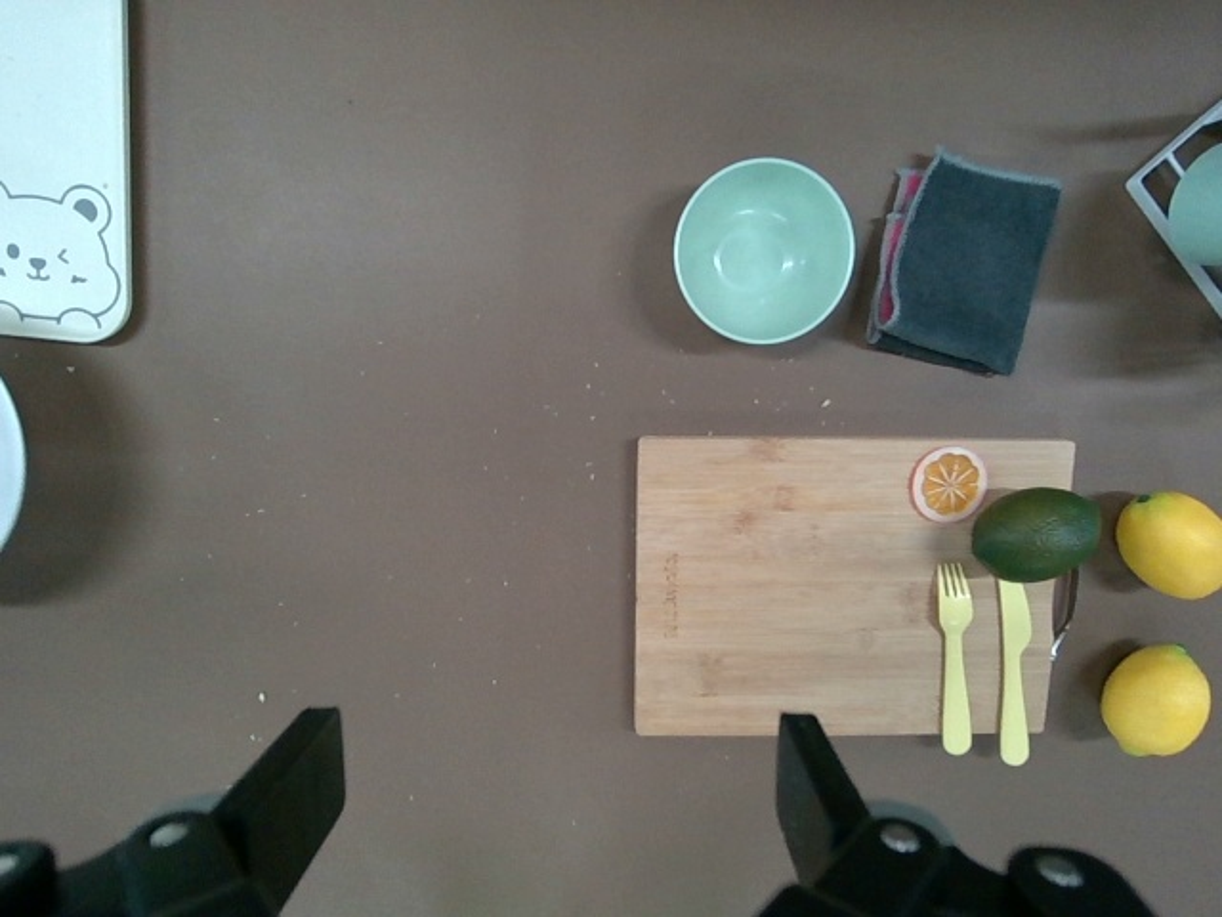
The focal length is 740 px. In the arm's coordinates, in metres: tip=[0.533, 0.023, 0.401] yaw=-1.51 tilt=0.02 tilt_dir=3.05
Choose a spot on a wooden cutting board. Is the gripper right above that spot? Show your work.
Wooden cutting board: pixel (787, 553)
Spot straight below the gripper: (598, 468)
Gap right in the picture ≈ 0.142 m
Gap up in the picture ≈ -0.065 m
Picture right, in the arm's axes = (cos(yaw), sin(yaw)) = (cos(-1.51), sin(-1.51)) = (0.061, -0.998)
Picture up, in the arm's axes = (-sin(yaw), cos(yaw)) = (0.998, 0.061)
Move = gap right × picture right + gap up × picture up = 0.142 × (0.061, -0.998) + (-0.065) × (0.998, 0.061) = (-0.056, -0.146) m
New position = tip + move = (0.533, 0.023) + (-0.056, -0.146) = (0.477, -0.123) m
Distance to move = √((-0.056)² + (-0.146)²) = 0.156 m
Lined up (within 0.02 m)? 0.156 ≥ 0.02, so no
